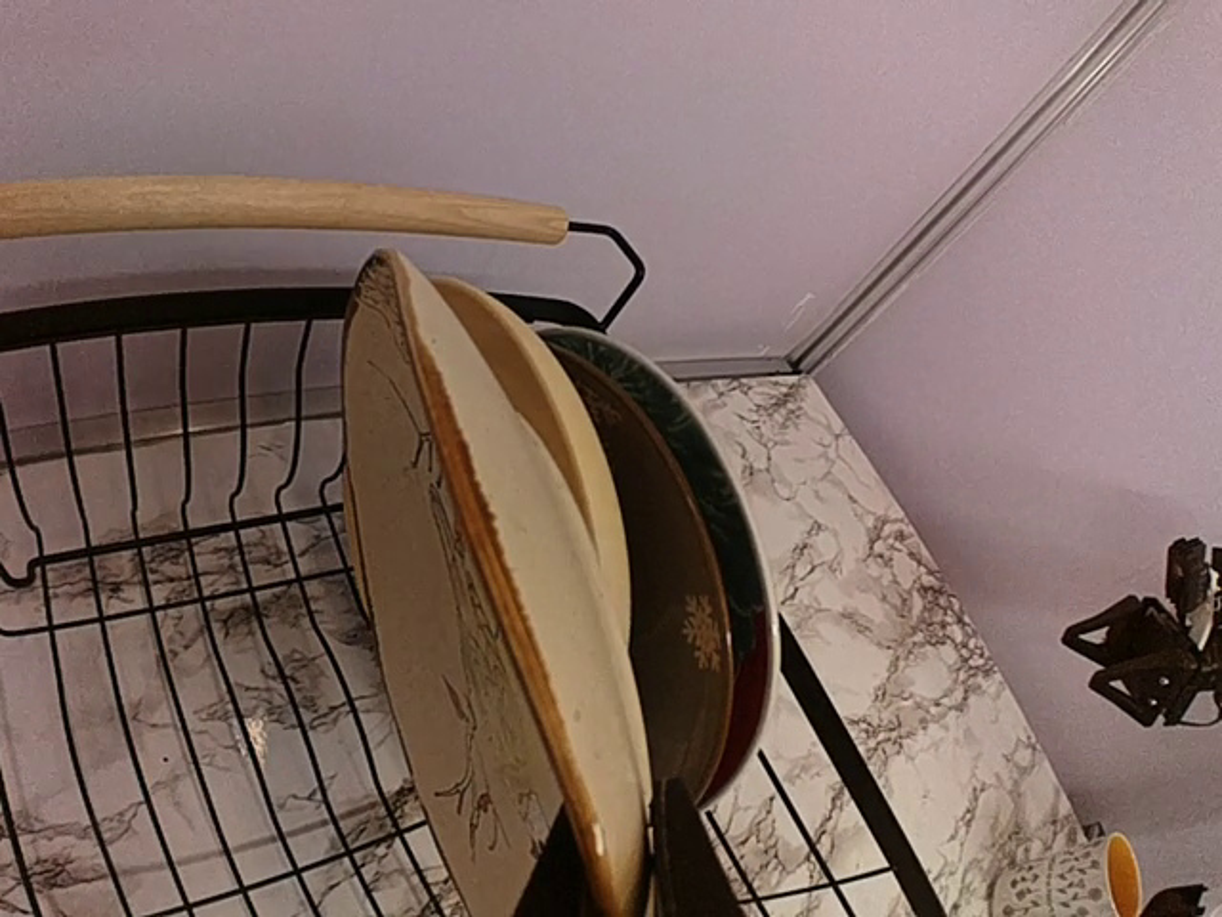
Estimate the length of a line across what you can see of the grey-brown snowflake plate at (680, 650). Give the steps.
True size ≈ 13.1 cm
Opposite edges: (621, 389), (711, 780)
Size in the image = √((711 − 621)² + (780 − 389)²) = 401 px
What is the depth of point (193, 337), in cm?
29.8
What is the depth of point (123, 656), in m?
0.24
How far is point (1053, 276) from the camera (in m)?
0.57
